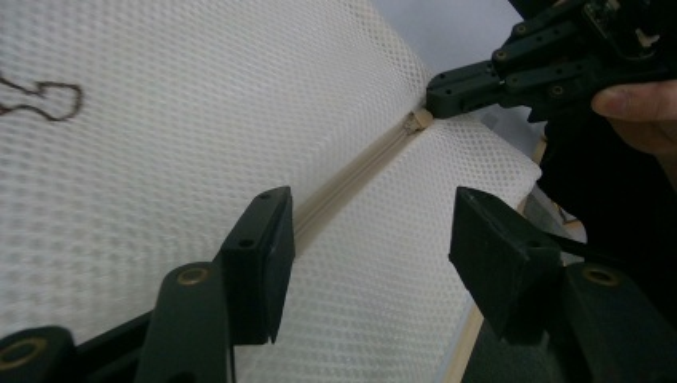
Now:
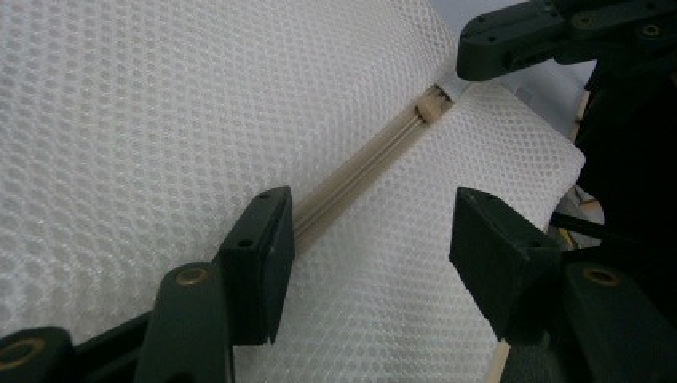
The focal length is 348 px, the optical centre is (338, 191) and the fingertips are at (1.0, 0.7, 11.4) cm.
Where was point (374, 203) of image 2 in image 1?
[364, 207]
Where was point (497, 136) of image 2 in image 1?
[462, 154]
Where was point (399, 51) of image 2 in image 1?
[383, 86]
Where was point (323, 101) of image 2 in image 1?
[324, 122]
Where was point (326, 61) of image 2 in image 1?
[325, 94]
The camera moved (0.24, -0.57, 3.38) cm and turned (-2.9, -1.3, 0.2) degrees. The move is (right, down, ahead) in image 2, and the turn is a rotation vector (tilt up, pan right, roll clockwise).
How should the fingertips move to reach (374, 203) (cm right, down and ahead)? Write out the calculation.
Match in image 1: (364, 207)
Lens distortion: small
With the camera's turn undone = (364, 207) rotated by (2.9, 1.3, -0.2) degrees = (372, 189)
Shift in y = 189 - 203 = -14 px
Pixels from centre = 189 - 191 = -2 px
Depth = (focal length * move down - pixels from centre * move ahead) / shift = (348 * (-0.57) - (-2) * 3.38) / (-14) = (-198.36 - (-6.76)) / (-14) = -191.6 / (-14) = 13.7 cm
Right of the camera = (x - centre x) * depth / focal length = (374 - 338) * 13.7 / 348 = 1.4 cm
Down from the camera = (y - centre y) * depth / focal length = (203 - 191) * 13.7 / 348 = 0.5 cm
Offset = (right, down, depth) - fingertips = (1.4, 0.5, 13.7) - (1.0, 0.7, 11.4) = (0.4, -0.2, 2.3) cm
If I closed now, would that point be between the fingertips? no
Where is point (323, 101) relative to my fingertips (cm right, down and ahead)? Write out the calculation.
Match in image 1: (324, 122)
Lens distortion: small
With the camera's turn undone = (324, 122) rotated by (2.9, 1.3, -0.2) degrees = (332, 104)
Shift in x = 332 - 323 = 9 px, too small to triangulate
Depth ~ 14.4 cm
Right of the camera = (x - centre x) * depth / focal length = (323 - 338) * 14.4 / 348 = -0.6 cm
Down from the camera = (y - centre y) * depth / focal length = (101 - 191) * 14.4 / 348 = -3.7 cm
Offset = (right, down, depth) - fingertips = (-0.6, -3.7, 14.4) - (1.0, 0.7, 11.4) = (-1.6, -4.4, 3.0) cm
If I closed now, would that point be between the fingertips? no
